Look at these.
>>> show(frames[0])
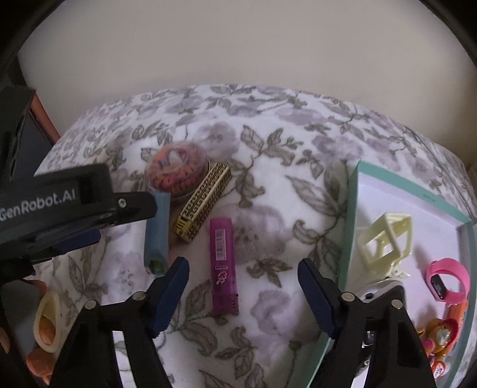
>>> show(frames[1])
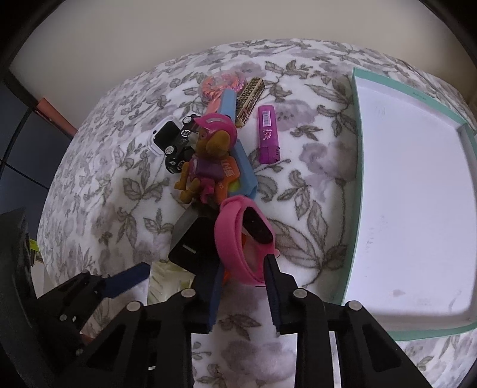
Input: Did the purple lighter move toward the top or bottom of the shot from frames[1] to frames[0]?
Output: bottom
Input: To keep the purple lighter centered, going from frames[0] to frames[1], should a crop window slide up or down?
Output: up
